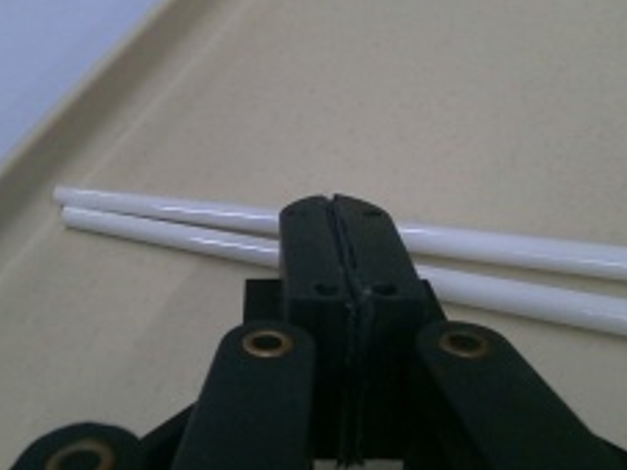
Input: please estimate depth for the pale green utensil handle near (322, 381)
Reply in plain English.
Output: I don't see a pale green utensil handle.
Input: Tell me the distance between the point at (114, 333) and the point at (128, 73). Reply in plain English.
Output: I get 5.7 centimeters.
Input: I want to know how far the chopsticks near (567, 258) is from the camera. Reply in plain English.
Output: Roughly 11.1 centimeters.
